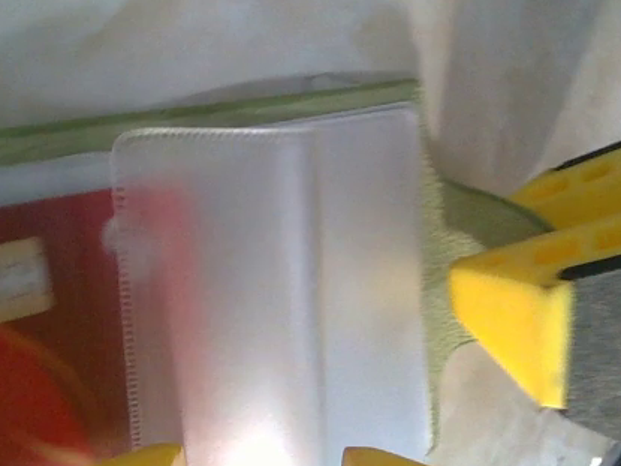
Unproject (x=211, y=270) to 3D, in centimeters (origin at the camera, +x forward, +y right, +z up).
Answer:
(11.4, -1.9, -0.7)

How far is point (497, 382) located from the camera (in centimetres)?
20.4

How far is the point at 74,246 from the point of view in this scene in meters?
0.091

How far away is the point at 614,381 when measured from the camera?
12.6cm

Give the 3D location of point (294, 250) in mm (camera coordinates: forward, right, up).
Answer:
(127, -4, -4)

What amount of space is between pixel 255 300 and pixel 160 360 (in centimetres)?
2.4

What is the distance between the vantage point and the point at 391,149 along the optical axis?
0.149m

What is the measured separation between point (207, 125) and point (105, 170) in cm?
2.4

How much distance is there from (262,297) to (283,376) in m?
0.019

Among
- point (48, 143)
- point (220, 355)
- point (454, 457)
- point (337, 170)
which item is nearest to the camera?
point (48, 143)

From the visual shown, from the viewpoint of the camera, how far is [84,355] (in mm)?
93

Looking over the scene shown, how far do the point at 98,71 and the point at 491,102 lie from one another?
0.398 ft

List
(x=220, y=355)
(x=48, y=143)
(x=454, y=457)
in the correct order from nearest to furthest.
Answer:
(x=48, y=143) < (x=220, y=355) < (x=454, y=457)

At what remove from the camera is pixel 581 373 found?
12.8 cm

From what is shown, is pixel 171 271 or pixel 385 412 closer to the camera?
pixel 171 271

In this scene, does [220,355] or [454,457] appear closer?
[220,355]

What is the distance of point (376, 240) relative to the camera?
0.483 feet

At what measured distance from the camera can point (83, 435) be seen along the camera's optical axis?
0.304 feet

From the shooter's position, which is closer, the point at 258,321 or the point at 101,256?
the point at 101,256

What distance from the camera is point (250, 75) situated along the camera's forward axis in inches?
4.67

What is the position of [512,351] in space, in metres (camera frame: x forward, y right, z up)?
(0.139, 0.047, -0.027)

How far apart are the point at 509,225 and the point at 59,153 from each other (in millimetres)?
119
